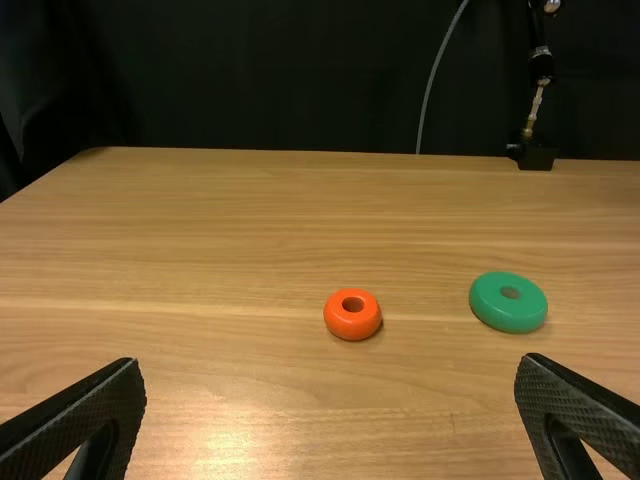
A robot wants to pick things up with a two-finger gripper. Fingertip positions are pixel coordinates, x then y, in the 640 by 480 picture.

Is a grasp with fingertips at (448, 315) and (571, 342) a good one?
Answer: No

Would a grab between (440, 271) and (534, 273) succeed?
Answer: No

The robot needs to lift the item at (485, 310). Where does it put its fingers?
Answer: [[456, 289], [557, 326]]

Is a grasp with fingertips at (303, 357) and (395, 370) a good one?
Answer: No

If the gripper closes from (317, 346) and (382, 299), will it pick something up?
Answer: Yes

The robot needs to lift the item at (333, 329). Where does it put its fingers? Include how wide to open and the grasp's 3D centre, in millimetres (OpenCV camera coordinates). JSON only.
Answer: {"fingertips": [[310, 317], [393, 325]], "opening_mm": 63, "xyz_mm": [22, 64, 300]}

